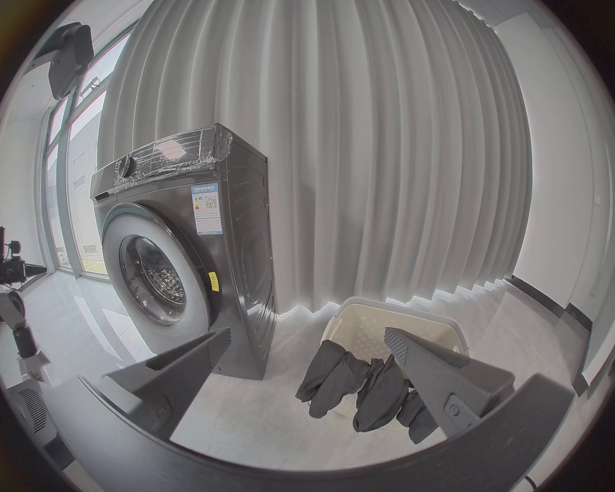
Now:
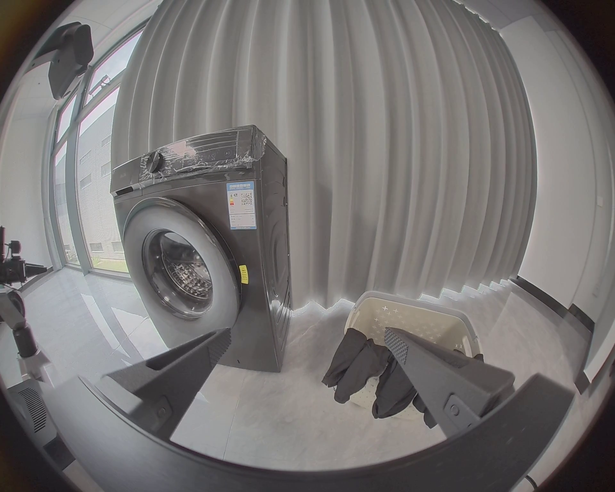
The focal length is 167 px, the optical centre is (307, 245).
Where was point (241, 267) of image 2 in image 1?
[211, 274]
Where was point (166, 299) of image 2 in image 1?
[145, 304]
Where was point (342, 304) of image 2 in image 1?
[331, 307]
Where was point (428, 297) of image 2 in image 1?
[420, 299]
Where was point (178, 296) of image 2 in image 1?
[156, 301]
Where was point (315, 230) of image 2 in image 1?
[299, 231]
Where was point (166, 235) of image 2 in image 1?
[142, 240]
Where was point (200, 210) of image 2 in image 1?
[168, 215]
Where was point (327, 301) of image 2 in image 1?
[313, 304]
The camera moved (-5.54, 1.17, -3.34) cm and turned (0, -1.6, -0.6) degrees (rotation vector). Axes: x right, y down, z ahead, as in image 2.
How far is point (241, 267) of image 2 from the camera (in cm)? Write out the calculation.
In image 1: (211, 274)
Lens distortion: too large to triangulate
Depth ≈ 41.1 cm
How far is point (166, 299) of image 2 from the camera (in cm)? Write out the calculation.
In image 1: (145, 304)
Lens distortion: too large to triangulate
Depth ≈ 47.3 cm
